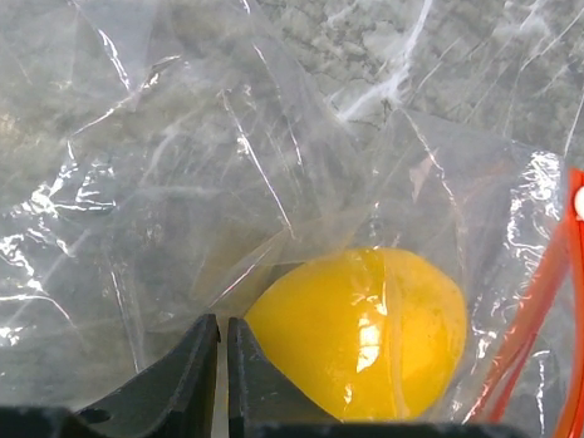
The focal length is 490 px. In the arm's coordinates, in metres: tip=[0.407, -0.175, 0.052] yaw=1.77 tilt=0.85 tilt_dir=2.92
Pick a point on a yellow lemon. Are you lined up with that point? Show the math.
Yellow lemon: pixel (362, 325)
Where the gripper would land if lowered straight down: (184, 304)
Gap right in the image: about 0.035 m
Gap up in the image: about 0.002 m
Image right, in the arm's axes = (cos(yaw), sin(yaw)) = (cos(1.77), sin(1.77)) = (-0.198, 0.980)
Image up, in the arm's axes = (-sin(yaw), cos(yaw)) = (-0.980, -0.198)
Move = gap right * image right + gap up * image up = 0.035 * (-0.198, 0.980) + 0.002 * (-0.980, -0.198) = (-0.009, 0.034) m
Goal = tip + move = (0.407, -0.175) + (-0.009, 0.034) = (0.398, -0.141) m
Distance to move = sqrt((-0.009)^2 + 0.034^2) = 0.035 m
Lined up (within 0.02 m)? 0.035 >= 0.02, so no
